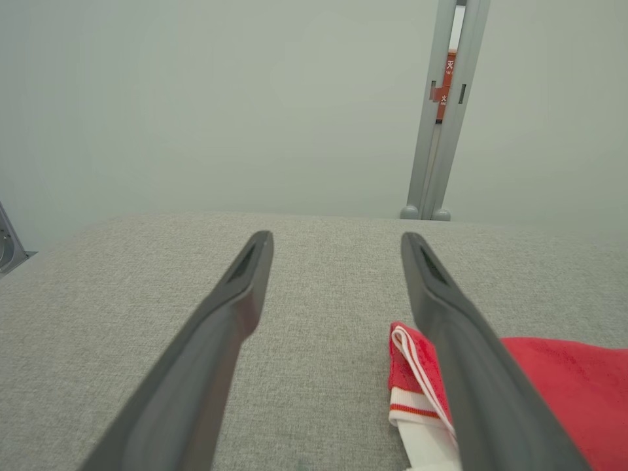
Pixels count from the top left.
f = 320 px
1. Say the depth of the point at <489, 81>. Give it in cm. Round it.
56
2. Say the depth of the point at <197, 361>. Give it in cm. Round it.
6
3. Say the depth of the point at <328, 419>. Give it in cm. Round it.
19
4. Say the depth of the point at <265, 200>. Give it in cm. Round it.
74
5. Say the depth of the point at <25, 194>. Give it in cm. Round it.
77
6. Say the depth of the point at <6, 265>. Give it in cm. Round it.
81
